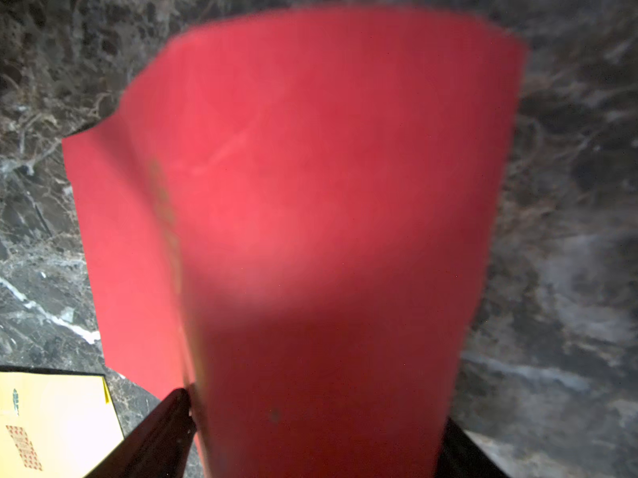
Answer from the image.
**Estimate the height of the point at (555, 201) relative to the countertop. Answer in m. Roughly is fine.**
roughly 0.00 meters

